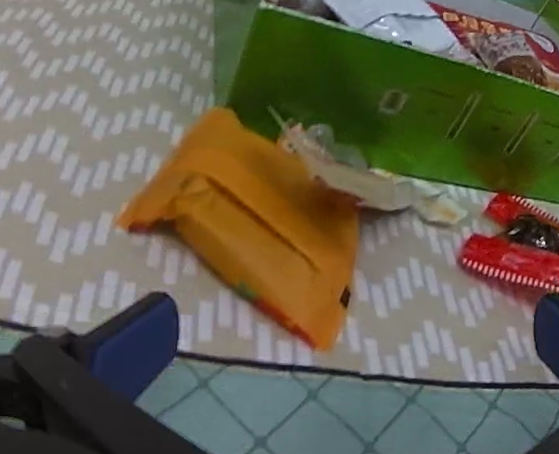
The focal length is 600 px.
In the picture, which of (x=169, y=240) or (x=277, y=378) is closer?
(x=277, y=378)

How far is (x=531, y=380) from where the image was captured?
0.22 metres

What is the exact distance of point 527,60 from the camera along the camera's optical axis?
0.31 metres

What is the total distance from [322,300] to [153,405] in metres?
0.07

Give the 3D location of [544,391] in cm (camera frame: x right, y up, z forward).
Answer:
(10.5, -7.0, 22.0)

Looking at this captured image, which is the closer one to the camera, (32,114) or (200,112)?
(32,114)

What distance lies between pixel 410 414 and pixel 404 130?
13.6 centimetres

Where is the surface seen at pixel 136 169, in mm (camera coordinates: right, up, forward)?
(-59, 23, 241)

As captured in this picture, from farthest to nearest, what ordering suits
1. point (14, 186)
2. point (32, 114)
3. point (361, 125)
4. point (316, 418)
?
point (361, 125), point (32, 114), point (14, 186), point (316, 418)

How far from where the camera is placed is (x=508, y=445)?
0.20 m

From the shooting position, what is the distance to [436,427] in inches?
7.68

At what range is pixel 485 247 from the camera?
10.24 inches

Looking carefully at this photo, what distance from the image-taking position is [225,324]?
0.20 meters

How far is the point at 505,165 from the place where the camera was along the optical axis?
0.30 m

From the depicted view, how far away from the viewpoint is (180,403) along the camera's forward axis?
176 mm

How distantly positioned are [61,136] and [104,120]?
0.076 feet

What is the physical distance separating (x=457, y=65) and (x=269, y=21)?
0.09 m

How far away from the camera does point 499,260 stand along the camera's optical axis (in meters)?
0.26

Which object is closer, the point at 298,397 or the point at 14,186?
the point at 298,397

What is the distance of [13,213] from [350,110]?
151 mm

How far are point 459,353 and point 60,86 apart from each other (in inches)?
8.28

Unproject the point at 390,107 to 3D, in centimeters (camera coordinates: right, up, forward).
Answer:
(5.0, 5.4, 26.3)

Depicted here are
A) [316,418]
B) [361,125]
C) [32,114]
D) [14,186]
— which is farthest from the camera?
[361,125]
